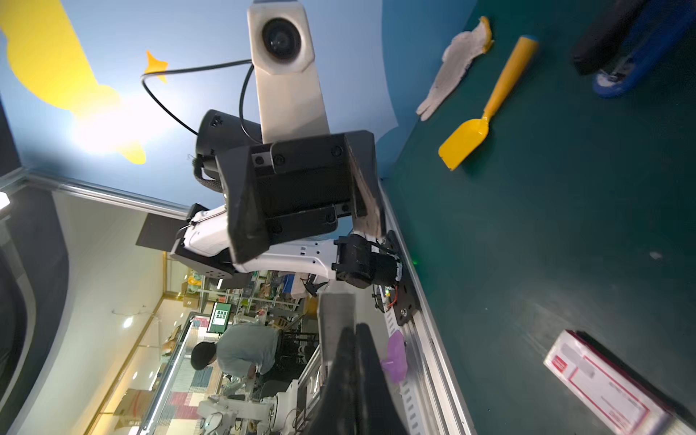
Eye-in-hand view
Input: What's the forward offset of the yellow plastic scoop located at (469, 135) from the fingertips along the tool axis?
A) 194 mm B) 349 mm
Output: B
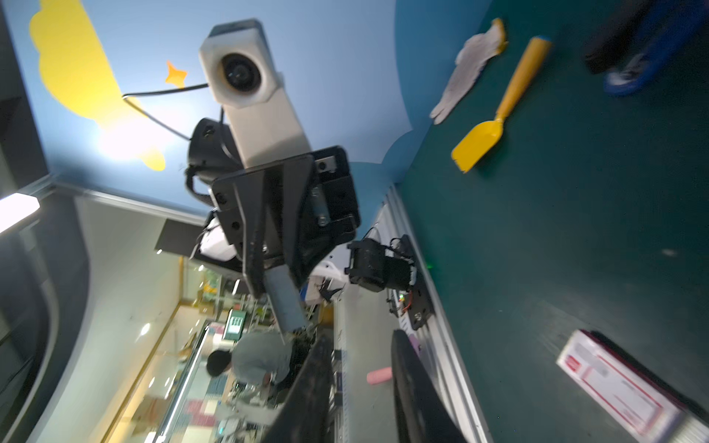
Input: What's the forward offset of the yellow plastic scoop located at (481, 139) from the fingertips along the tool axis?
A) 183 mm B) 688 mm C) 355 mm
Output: C
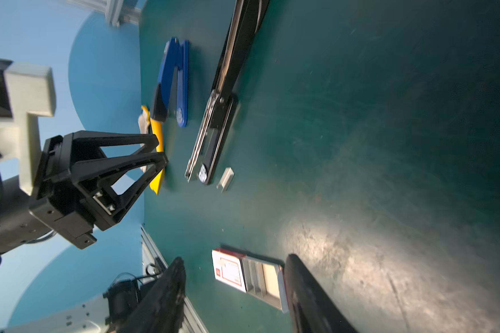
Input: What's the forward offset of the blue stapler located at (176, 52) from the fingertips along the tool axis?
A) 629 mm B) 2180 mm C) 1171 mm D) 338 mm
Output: D
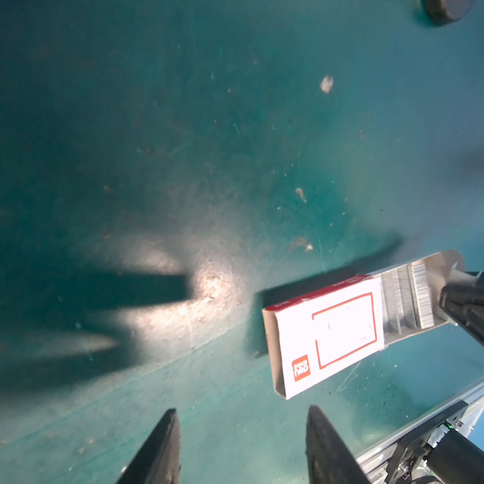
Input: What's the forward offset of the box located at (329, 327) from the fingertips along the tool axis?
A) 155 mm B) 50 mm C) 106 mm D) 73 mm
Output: B
